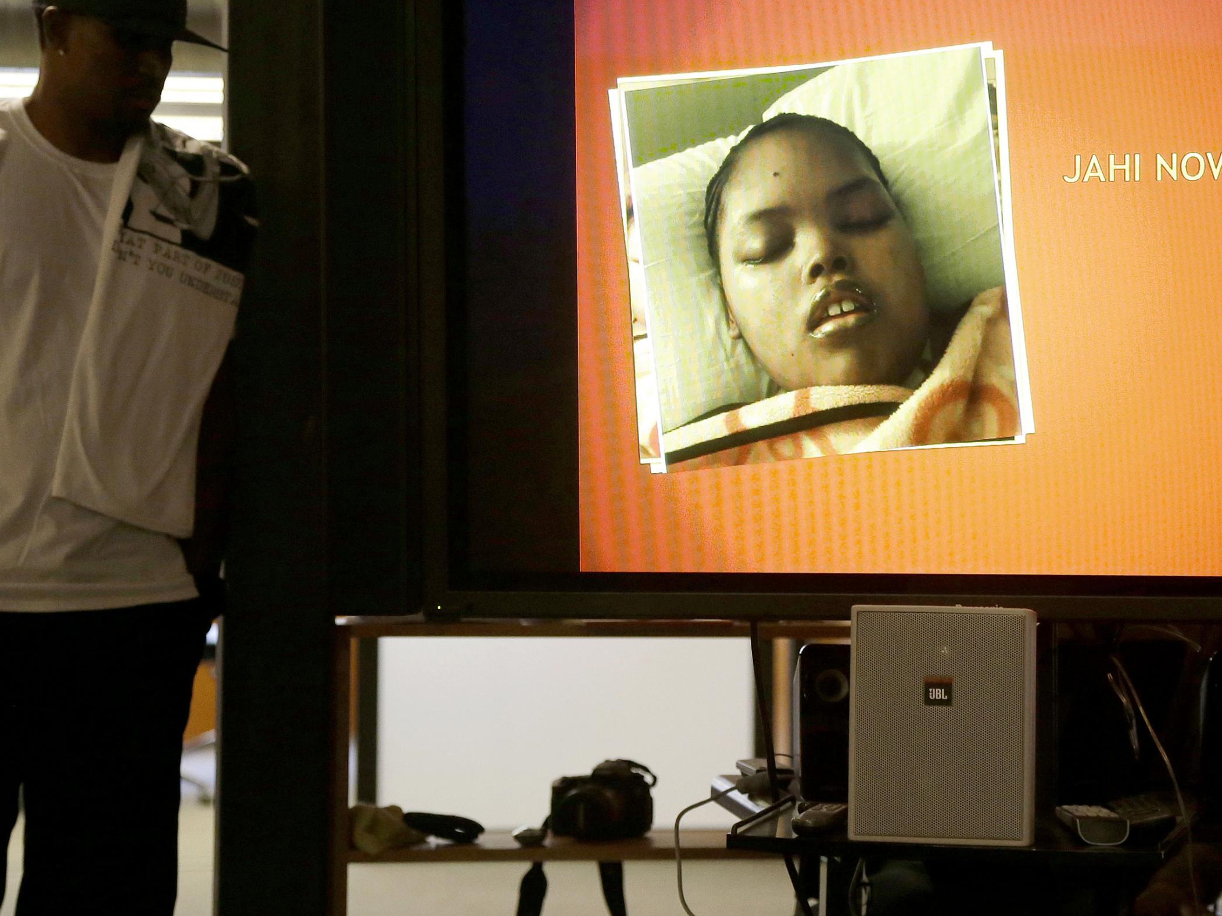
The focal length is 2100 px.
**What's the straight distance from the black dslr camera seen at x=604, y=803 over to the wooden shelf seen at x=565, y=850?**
about 0.09m

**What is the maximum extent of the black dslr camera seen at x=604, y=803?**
about 0.16m

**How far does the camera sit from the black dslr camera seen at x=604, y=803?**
about 3.05m

